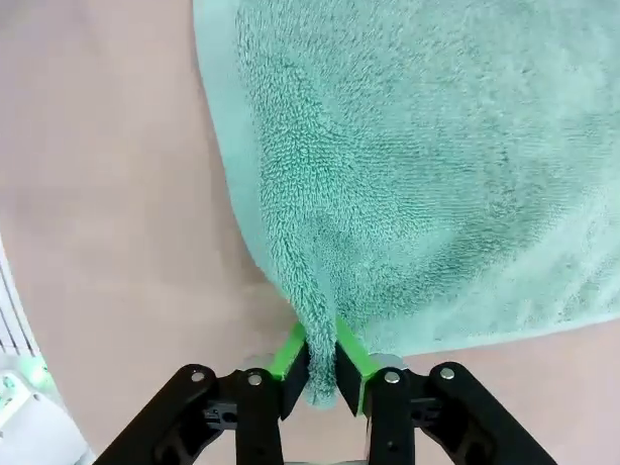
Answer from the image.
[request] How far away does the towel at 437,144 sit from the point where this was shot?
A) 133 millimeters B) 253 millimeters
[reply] A) 133 millimeters
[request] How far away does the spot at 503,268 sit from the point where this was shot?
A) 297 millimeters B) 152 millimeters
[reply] B) 152 millimeters
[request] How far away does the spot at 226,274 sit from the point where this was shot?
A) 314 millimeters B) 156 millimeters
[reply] B) 156 millimeters
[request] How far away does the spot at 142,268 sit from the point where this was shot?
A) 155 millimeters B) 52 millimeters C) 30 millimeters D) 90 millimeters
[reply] A) 155 millimeters
